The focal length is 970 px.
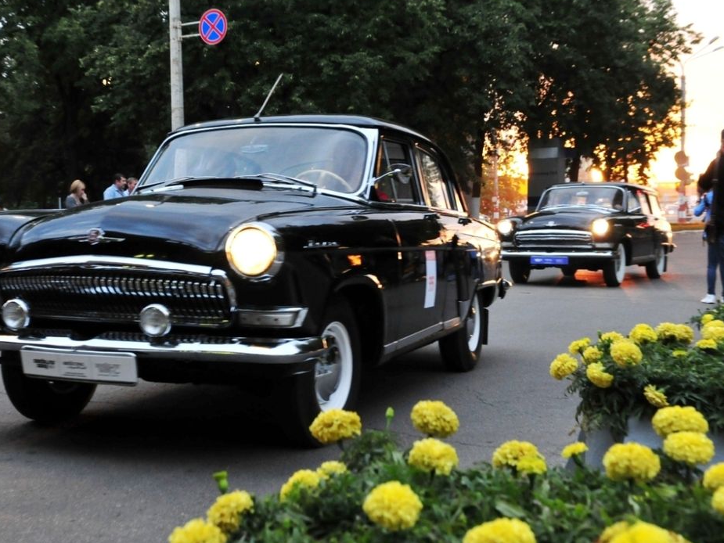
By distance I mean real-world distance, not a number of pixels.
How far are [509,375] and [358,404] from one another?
5.55ft

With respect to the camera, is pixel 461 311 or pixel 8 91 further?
pixel 8 91

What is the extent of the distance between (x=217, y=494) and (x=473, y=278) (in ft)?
11.2

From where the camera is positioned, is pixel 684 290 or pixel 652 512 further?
pixel 684 290

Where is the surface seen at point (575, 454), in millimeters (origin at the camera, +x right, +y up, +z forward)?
(537, -460, 2465)

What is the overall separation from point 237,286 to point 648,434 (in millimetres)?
1821

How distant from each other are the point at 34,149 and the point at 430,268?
37.7 meters

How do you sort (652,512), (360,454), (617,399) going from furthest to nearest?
(617,399) → (360,454) → (652,512)

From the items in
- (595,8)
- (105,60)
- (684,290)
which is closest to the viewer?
(684,290)

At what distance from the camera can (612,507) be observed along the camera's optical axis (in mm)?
2021

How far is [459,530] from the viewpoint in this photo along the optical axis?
191 centimetres

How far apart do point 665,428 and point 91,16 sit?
92.8 ft

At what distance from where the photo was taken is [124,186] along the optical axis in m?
18.4

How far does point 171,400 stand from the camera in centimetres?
611

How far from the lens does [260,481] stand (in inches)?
166

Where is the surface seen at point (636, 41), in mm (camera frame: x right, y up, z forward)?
(10007, 8403, 35817)

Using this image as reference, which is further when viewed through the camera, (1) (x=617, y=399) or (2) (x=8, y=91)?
(2) (x=8, y=91)

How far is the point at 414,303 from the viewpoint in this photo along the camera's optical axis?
5.79 m

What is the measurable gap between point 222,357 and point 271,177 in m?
1.65

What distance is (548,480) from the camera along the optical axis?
2227 millimetres

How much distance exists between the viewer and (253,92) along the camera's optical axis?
24578 millimetres

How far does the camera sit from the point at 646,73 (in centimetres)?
3608

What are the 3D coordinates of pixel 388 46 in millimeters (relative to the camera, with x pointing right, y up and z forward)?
(714, 6055, 26202)
